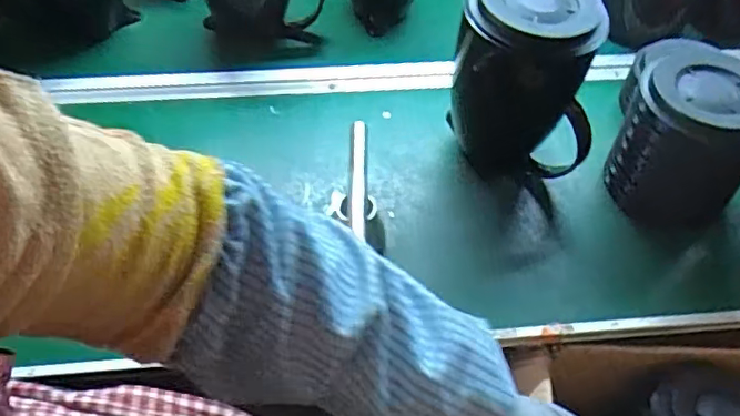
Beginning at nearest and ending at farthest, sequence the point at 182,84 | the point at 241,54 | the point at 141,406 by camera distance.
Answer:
1. the point at 141,406
2. the point at 182,84
3. the point at 241,54

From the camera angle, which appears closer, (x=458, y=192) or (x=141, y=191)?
(x=141, y=191)

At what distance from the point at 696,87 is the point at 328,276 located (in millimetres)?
441

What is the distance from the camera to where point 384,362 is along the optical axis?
35.7 centimetres

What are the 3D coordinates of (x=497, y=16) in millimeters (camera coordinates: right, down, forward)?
(112, -170, 539)

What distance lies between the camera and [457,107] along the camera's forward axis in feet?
2.296

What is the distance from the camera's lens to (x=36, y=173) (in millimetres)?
246

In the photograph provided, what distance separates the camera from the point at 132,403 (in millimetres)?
451

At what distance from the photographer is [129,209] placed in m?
0.281

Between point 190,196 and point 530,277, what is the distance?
387 mm

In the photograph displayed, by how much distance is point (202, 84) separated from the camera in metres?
0.737

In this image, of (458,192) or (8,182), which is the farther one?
(458,192)

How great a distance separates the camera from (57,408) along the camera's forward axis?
431mm

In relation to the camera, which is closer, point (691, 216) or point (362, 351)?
point (362, 351)

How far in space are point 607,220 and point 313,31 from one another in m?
0.441

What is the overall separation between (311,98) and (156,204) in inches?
18.30

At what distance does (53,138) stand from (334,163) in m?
0.442

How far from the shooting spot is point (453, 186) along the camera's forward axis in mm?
694

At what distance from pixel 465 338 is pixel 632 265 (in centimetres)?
34.3

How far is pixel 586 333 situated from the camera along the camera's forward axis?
58.5cm

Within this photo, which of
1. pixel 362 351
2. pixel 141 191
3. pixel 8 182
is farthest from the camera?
pixel 362 351

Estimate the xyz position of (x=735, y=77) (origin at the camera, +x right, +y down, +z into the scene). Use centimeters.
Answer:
(34.9, -12.7, 59.8)

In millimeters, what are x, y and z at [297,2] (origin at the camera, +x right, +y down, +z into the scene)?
(-94, -266, 779)
